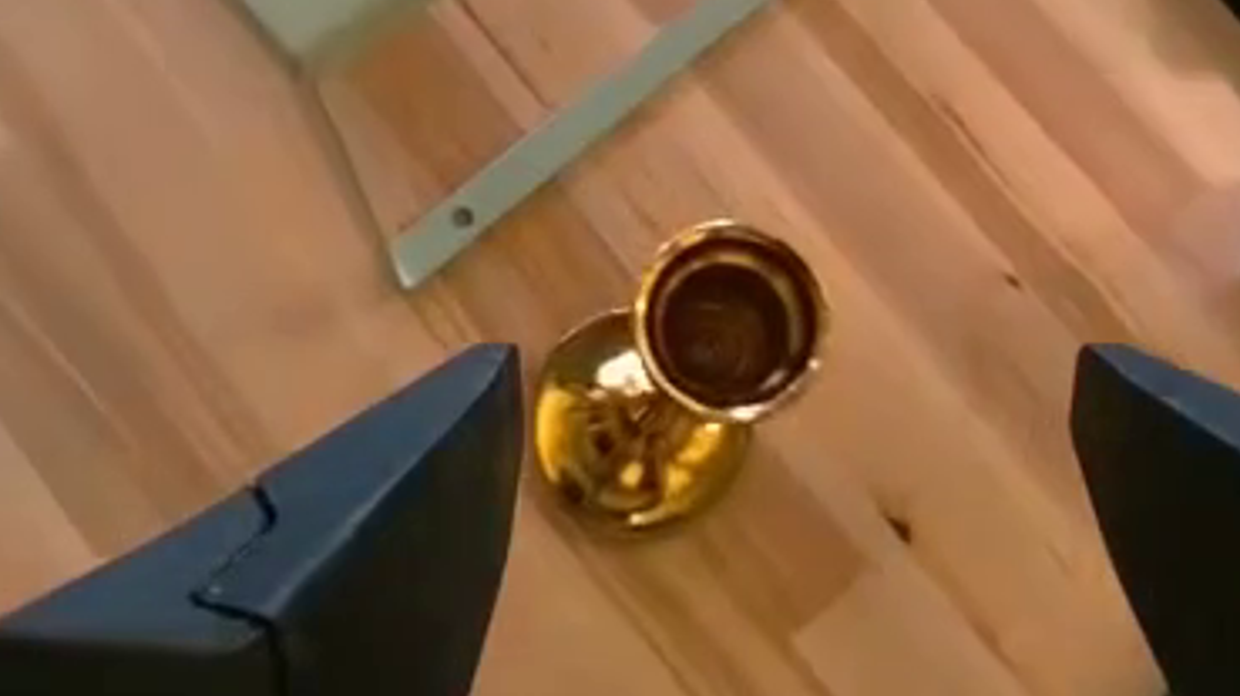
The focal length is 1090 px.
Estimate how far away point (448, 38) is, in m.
0.35
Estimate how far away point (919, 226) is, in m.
0.36
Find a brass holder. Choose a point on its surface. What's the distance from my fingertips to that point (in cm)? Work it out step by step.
Where the fingertips would meet: at (822, 378), depth: about 10.9 cm
Brass holder: at (663, 465), depth: about 31.5 cm
Forward = object depth - fingertip depth = 31.5 - 10.9 = 20.6 cm
Right of the fingertips: about -2.6 cm
Down from the fingertips: about 6.0 cm
Straight-line distance = sqrt(forward^2 + right^2 + down^2) = sqrt(20.6^2 + (-2.6)^2 + 6.0^2) = 21.6 cm
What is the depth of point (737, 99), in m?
0.36
